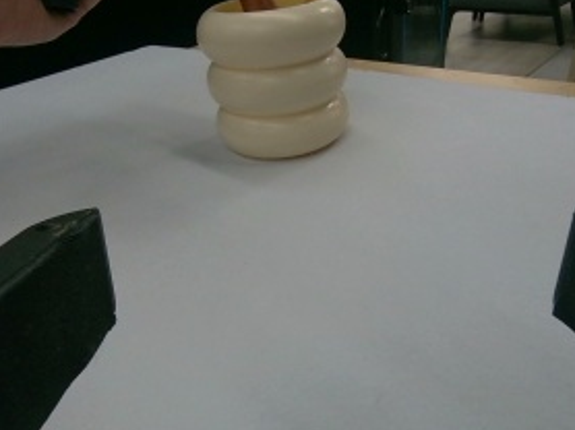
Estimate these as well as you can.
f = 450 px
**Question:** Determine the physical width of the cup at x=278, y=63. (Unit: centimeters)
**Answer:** Approximately 9.7 cm.

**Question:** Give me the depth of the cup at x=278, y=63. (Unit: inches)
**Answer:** Approximately 11.4 in.

